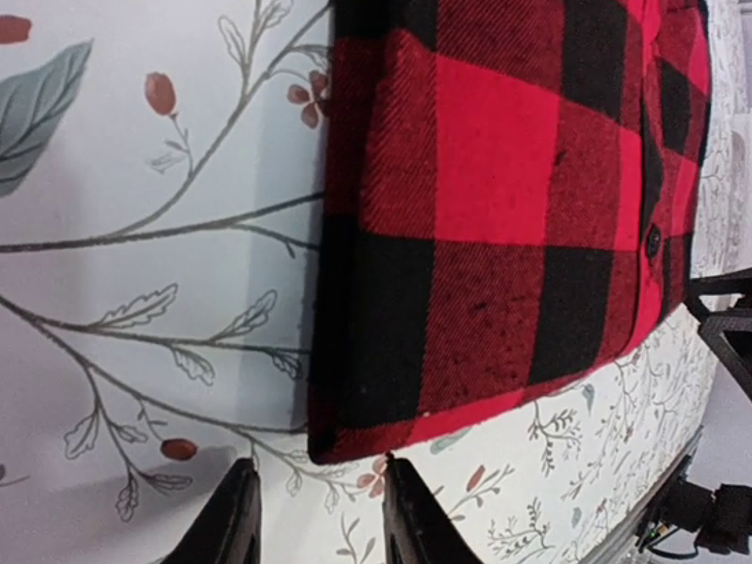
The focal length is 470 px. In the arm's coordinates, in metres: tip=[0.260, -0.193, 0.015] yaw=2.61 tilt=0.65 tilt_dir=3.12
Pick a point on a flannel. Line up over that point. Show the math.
Flannel: pixel (520, 105)
Going straight down, the gripper lands at: (302, 459)
Error right in the image ≈ 0.049 m
Error up in the image ≈ 0.082 m
Image right, in the arm's axes = (cos(yaw), sin(yaw)) = (cos(2.61), sin(2.61)) = (-0.862, 0.507)
Image up, in the arm's axes = (-sin(yaw), cos(yaw)) = (-0.507, -0.862)
Move = error right × image right + error up × image up = 0.049 × (-0.862, 0.507) + 0.082 × (-0.507, -0.862) = (-0.084, -0.046) m
New position = tip + move = (0.260, -0.193) + (-0.084, -0.046) = (0.176, -0.239) m
Distance to move = √((-0.084)² + (-0.046)²) = 0.096 m
Lined up to begin with (within 0.02 m)? 0.096 ≥ 0.02, so no
